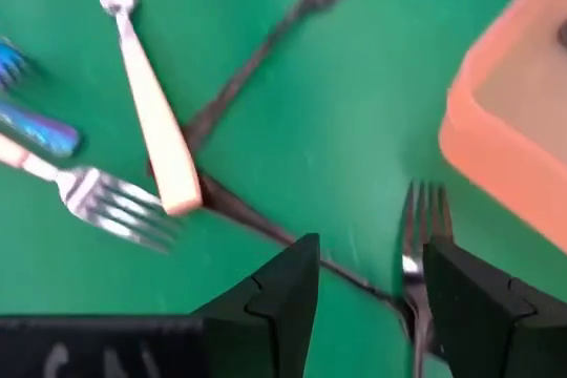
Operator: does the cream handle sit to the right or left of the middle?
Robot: left
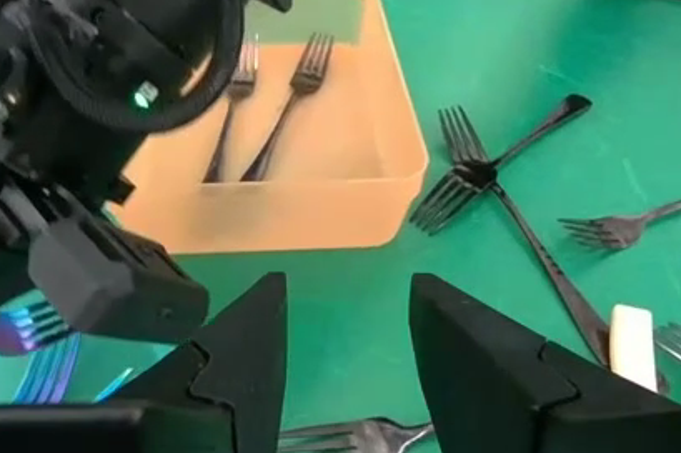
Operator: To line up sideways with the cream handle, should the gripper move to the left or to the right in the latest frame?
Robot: right
